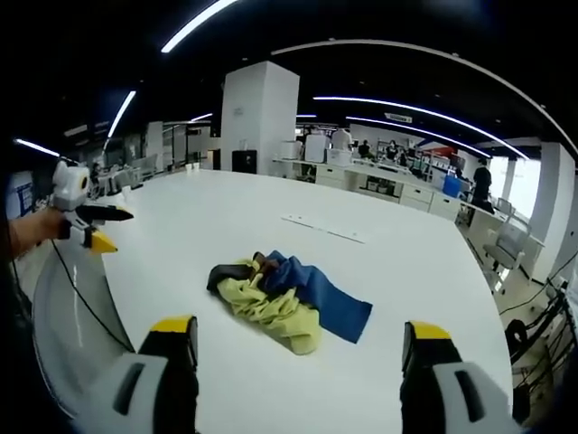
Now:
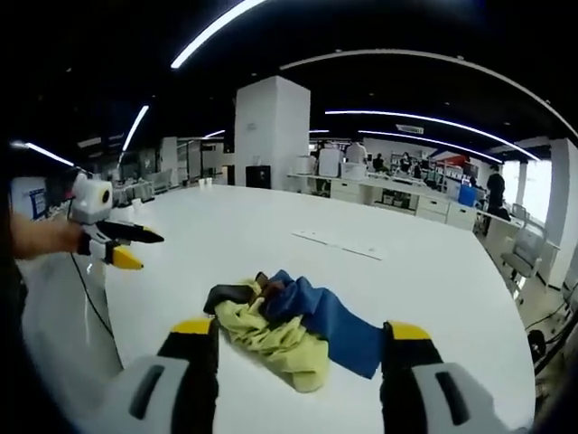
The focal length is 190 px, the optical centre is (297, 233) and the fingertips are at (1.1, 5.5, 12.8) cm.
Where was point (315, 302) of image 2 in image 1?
[306, 277]
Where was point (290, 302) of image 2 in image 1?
[285, 277]
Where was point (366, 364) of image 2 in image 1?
[351, 331]
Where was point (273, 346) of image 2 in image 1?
[272, 314]
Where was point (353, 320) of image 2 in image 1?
[338, 293]
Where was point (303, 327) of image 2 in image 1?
[297, 298]
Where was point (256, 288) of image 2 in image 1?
[255, 266]
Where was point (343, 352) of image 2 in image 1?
[331, 320]
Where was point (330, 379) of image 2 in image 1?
[322, 343]
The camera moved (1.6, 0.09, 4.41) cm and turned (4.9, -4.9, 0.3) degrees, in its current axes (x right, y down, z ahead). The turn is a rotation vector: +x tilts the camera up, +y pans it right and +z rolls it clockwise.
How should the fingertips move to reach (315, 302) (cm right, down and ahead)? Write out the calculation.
Match in image 1: (306, 277)
Lens distortion: small
With the camera's turn undone = (306, 277) rotated by (-4.9, 4.9, -0.3) degrees = (323, 295)
Shift in x = 323 - 315 = 8 px, too small to triangulate
Estimated depth ≈ 25.7 cm
Right of the camera ≈ 2.6 cm
Down from the camera ≈ 9.8 cm
Offset = (right, down, depth) - fingertips = (2.6, 9.8, 25.7) - (1.1, 5.5, 12.8) = (1.5, 4.3, 12.9) cm
Between the fingers? no
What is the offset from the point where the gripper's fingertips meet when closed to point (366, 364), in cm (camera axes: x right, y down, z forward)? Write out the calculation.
Match in image 1: (351, 331)
Lens distortion: too large to triangulate
Estimated depth ≈ 19.8 cm
Right of the camera ≈ 9.2 cm
Down from the camera ≈ 17.6 cm
Offset = (right, down, depth) - fingertips = (9.2, 17.6, 19.8) - (1.1, 5.5, 12.8) = (8.1, 12.1, 7.0) cm
Between the fingers? no
